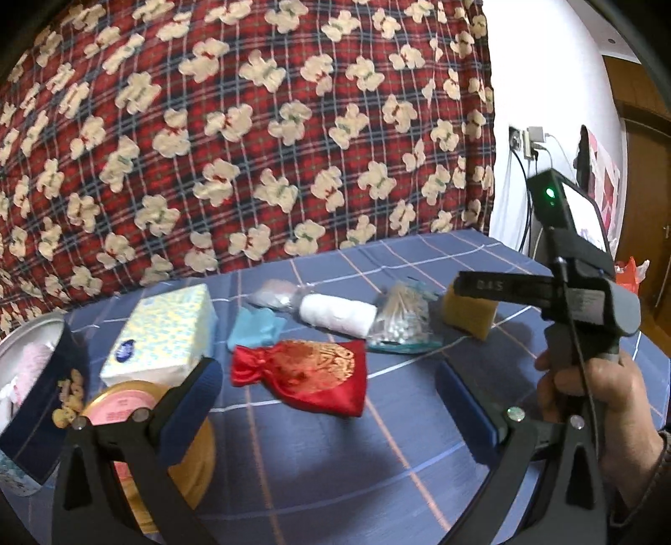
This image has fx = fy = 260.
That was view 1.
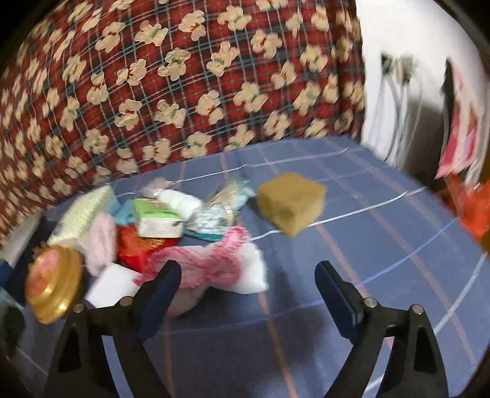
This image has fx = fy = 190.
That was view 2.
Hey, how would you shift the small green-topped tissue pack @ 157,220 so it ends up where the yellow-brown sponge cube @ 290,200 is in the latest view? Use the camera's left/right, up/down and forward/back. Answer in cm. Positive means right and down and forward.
(13.7, -2.0, 1.2)
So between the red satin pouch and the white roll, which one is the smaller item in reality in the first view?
white roll
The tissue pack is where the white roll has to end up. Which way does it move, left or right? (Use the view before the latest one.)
left
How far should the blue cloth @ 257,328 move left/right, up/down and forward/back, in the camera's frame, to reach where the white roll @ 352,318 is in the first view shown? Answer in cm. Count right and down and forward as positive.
(9.6, -1.2, -0.7)
